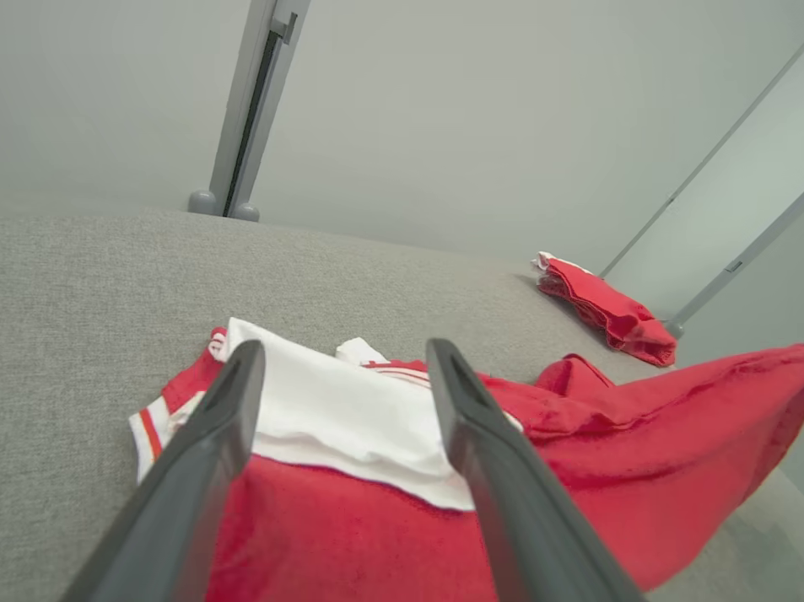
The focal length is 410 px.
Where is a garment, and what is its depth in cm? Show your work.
Pixel: (638, 335)
Endpoints: (532, 265), (674, 356)
Span in pixels = sqrt((674 - 532)^2 + (356 - 265)^2) = 169 px
Real span: about 19.4 cm
Depth = focal length * real span / span in pixels = 410 * 19.4 / 169 = 47.1 cm
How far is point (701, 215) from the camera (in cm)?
92.8
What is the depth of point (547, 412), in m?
0.215
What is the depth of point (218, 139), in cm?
57.6
